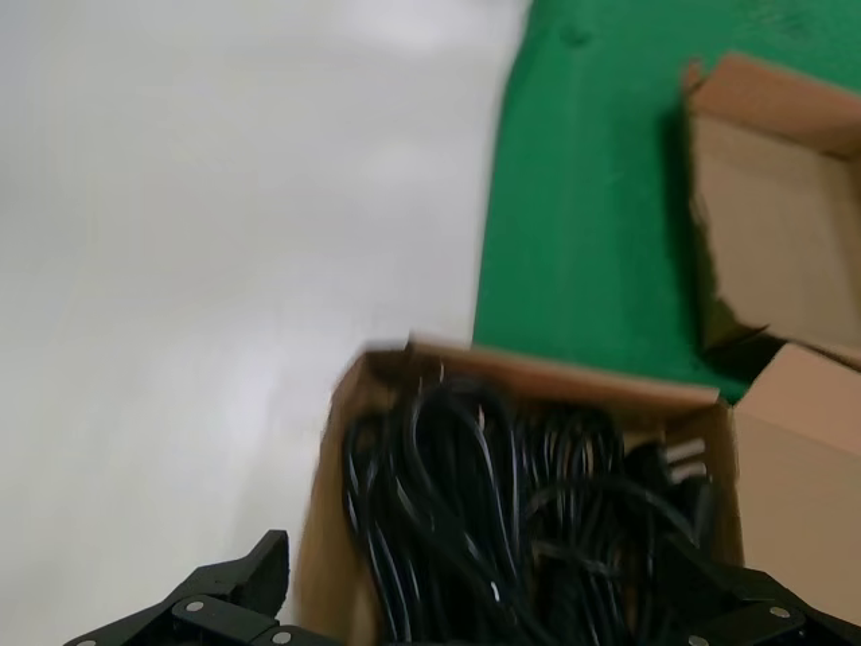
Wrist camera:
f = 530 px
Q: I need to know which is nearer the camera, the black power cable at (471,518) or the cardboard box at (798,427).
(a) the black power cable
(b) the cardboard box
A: a
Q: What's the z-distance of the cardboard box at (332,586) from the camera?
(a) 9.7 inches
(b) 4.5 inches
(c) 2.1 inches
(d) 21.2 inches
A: a
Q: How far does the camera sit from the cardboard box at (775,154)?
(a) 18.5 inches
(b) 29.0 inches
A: a
